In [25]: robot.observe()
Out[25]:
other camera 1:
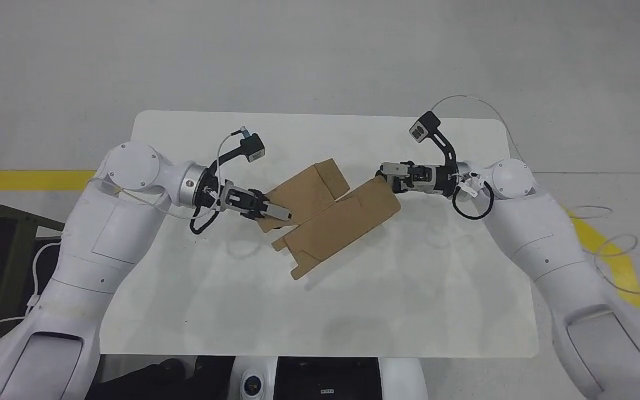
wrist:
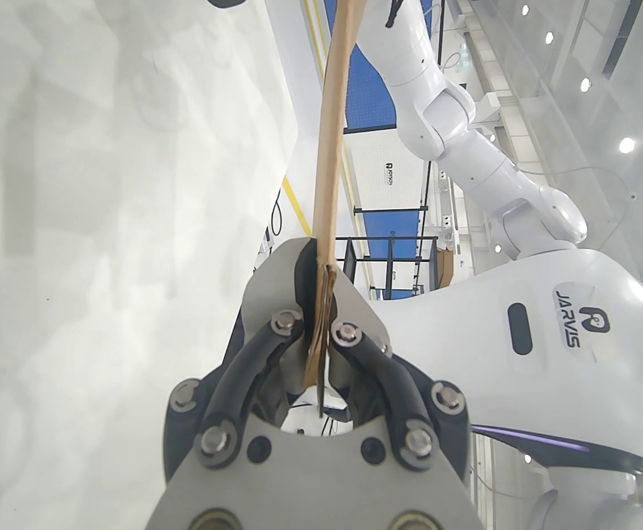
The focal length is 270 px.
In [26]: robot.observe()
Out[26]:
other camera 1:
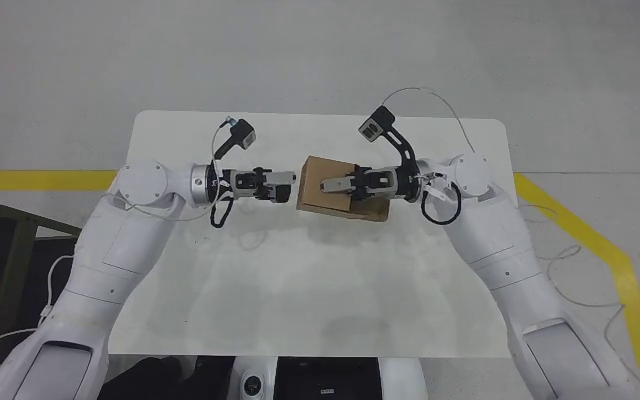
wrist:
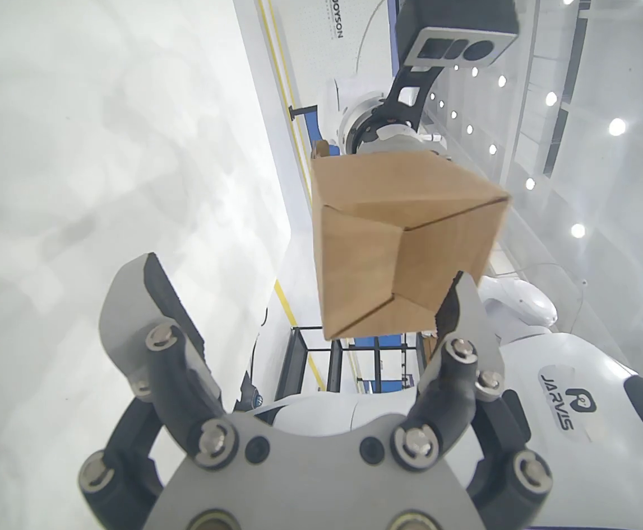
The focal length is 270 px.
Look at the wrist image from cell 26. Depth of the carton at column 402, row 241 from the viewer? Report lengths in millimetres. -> 118 millimetres
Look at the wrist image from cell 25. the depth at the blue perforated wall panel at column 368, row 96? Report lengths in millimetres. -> 2819 millimetres
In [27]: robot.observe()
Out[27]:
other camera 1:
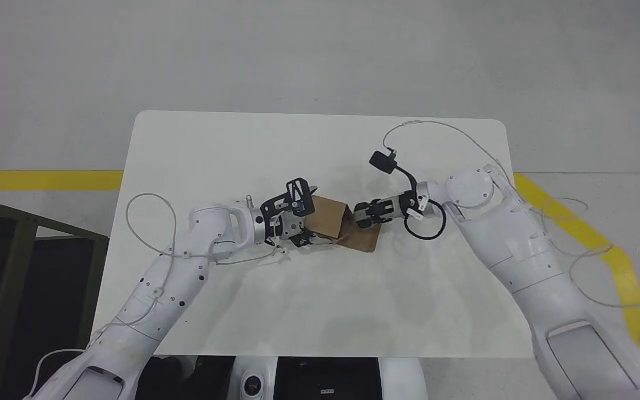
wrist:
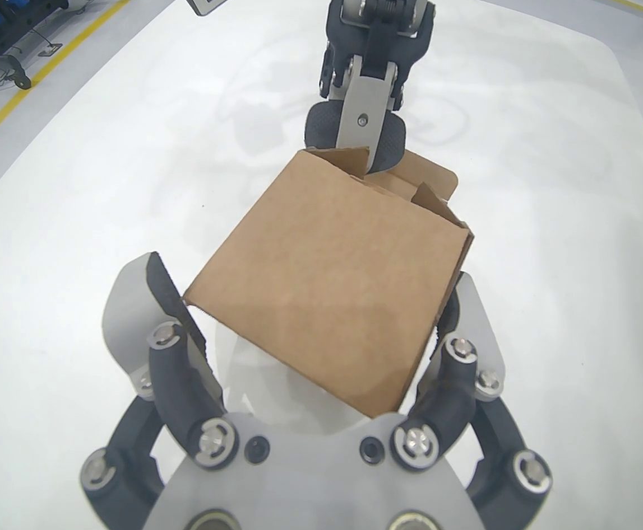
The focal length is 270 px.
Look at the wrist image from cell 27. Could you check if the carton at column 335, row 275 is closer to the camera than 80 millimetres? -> no
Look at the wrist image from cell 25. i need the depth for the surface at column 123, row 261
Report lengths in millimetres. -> 235 millimetres
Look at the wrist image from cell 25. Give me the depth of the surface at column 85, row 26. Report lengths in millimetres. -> 183 millimetres
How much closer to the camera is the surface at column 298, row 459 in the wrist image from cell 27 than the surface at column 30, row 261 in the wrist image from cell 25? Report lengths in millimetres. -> 109 millimetres
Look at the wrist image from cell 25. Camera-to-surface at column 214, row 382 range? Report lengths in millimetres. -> 77 millimetres
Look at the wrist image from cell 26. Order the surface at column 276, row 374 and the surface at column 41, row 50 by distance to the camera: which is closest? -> the surface at column 41, row 50
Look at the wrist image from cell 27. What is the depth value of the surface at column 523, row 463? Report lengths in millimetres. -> 62 millimetres
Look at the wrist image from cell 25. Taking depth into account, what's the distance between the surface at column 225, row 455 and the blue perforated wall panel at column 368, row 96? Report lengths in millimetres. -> 3369 millimetres
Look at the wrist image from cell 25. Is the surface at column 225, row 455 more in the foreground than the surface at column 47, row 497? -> yes
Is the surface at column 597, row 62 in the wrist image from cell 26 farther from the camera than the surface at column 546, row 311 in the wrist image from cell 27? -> yes
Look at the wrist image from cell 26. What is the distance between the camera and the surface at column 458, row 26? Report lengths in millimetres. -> 141 millimetres
